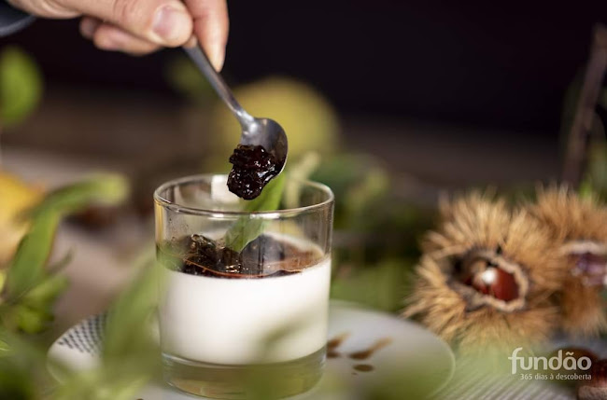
Estimate how far from the lens the white panna cotta is.
18.2 in or so.
camera to the spiky chestnut husk at x=467, y=264 distance pls
20.5 in from the camera.
Need depth of the dark chocolate sauce at x=232, y=261 from the camera.
The depth is 18.1 in.
Camera-to-spot at pixel x=517, y=298 range?
I'd say 20.2 in.
How do the spot at pixel x=3, y=213 and the spot at pixel x=261, y=227 compare, which is closer to the camera?
I'd say the spot at pixel x=261, y=227.
I want to know how far the spot at pixel x=225, y=289 is from the camera.
18.1 in or so.
